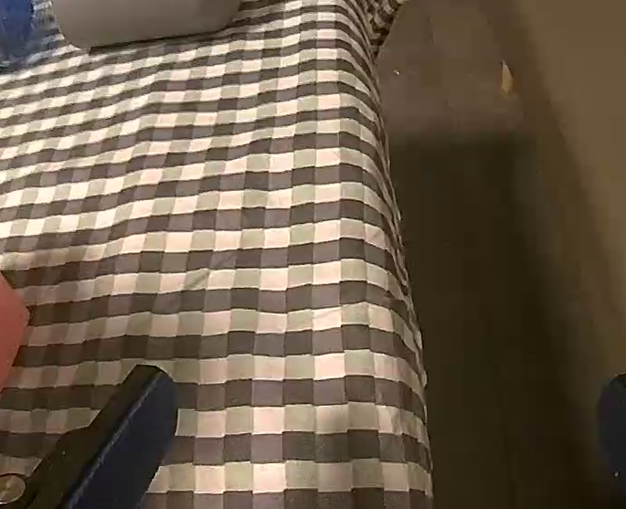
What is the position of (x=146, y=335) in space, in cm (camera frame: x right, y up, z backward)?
(-6.2, -3.0, -20.2)

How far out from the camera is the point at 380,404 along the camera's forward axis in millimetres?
177

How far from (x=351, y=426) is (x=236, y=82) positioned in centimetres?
18.7

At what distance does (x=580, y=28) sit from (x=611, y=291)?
1.176ft

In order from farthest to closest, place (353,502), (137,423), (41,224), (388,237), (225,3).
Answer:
(225,3) > (41,224) > (388,237) > (353,502) > (137,423)

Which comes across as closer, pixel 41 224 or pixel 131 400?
pixel 131 400

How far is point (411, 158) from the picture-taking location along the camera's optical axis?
911mm

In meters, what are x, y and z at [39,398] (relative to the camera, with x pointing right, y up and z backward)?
(-0.106, -0.056, -0.194)

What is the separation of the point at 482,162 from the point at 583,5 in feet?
1.060

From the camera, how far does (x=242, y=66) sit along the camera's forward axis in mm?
288

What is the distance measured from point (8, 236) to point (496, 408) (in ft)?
1.904

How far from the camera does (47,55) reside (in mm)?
337

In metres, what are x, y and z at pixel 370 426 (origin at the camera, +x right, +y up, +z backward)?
(0.017, -0.054, -0.172)

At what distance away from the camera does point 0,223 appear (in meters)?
0.251

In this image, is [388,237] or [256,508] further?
[388,237]

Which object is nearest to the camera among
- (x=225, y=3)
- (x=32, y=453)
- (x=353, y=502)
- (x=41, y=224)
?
(x=353, y=502)

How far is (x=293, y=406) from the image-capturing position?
0.178 metres

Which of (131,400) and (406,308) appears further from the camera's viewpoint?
(406,308)

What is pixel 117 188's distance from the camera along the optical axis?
0.818 feet

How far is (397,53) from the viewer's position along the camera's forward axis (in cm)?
109.1

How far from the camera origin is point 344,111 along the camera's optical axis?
0.255m

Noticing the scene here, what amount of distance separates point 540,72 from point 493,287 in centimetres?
30.1

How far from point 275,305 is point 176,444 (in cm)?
6.1
